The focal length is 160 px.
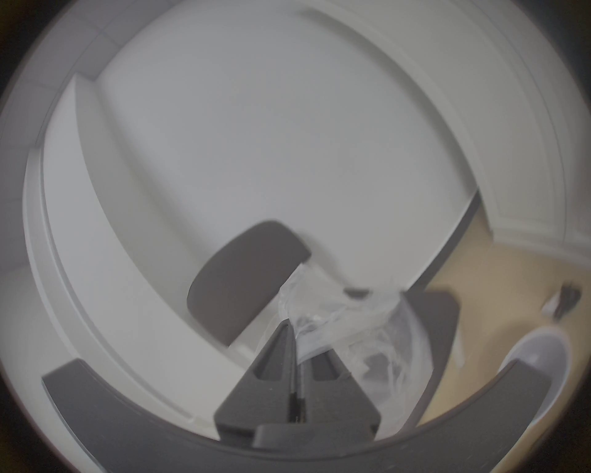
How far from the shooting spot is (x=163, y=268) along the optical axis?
0.399 metres

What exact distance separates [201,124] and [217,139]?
0.108 metres

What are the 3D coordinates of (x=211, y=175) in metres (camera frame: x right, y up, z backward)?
(-0.322, 0.240, -0.552)

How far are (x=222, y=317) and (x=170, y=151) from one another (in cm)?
67.5

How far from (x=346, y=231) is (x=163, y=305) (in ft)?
2.144

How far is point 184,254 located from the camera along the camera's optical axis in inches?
20.80

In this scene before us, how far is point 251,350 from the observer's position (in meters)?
0.381

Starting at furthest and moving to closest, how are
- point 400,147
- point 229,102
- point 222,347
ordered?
point 400,147
point 229,102
point 222,347

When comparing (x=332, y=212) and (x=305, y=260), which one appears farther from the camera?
(x=332, y=212)

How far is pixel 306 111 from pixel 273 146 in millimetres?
206

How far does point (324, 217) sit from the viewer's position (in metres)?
0.599

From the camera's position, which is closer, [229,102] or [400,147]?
[229,102]

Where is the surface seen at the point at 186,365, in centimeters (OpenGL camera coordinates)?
(-34.5, -41.1, -35.7)

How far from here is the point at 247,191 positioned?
1.874 ft

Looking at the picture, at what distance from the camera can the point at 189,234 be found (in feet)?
1.900

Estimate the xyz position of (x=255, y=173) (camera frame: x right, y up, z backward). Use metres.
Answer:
(-0.147, 0.237, -0.563)

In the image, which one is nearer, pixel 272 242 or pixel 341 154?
pixel 272 242

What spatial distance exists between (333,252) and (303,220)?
0.173 m

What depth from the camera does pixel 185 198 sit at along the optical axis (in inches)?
22.00

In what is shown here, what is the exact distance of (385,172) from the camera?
582 millimetres

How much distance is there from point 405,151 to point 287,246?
667mm

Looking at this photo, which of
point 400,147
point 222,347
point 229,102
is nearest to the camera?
point 222,347

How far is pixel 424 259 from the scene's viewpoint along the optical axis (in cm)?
64.4
